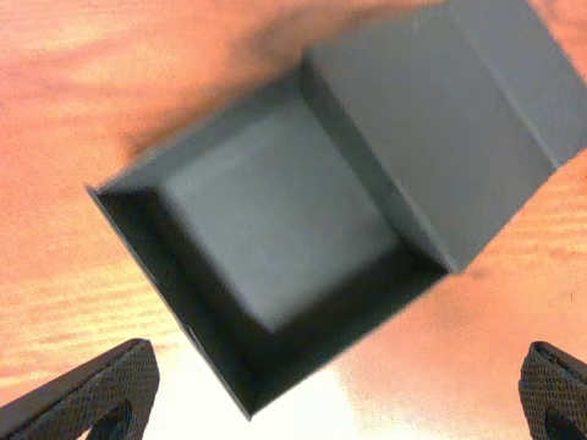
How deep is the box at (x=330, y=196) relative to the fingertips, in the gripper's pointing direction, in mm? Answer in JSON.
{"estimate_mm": 267}
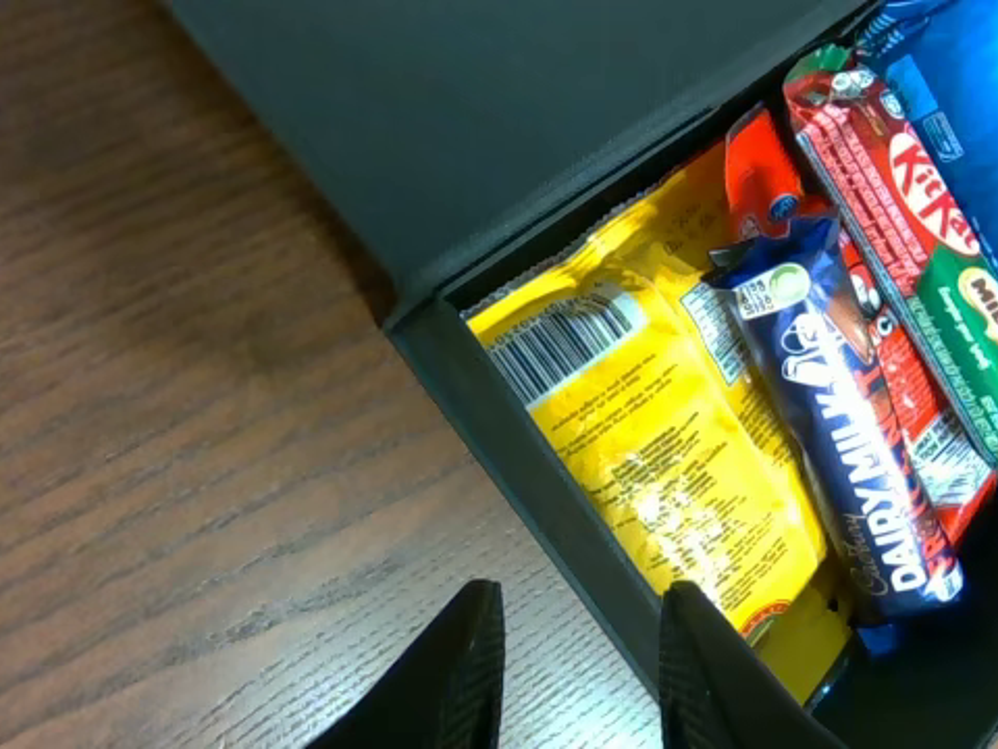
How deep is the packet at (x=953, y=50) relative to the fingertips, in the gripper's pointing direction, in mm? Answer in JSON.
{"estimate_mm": 128}
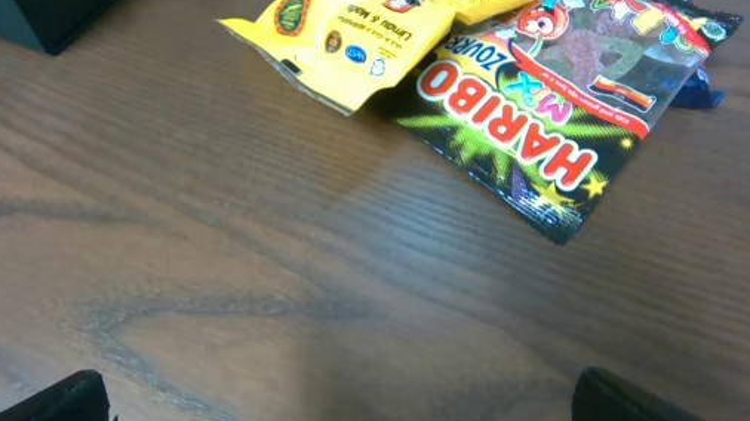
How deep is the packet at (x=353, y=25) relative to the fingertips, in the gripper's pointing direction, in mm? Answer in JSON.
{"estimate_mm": 168}
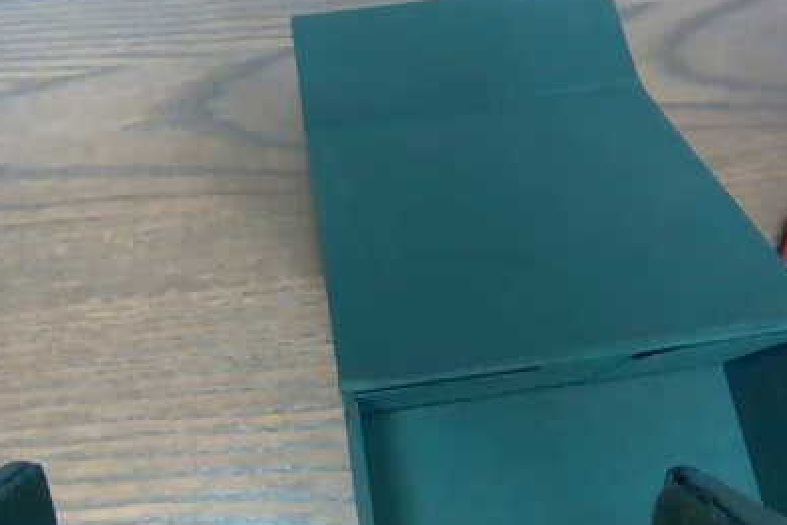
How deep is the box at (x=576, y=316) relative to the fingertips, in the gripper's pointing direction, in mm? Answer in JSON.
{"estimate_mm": 165}
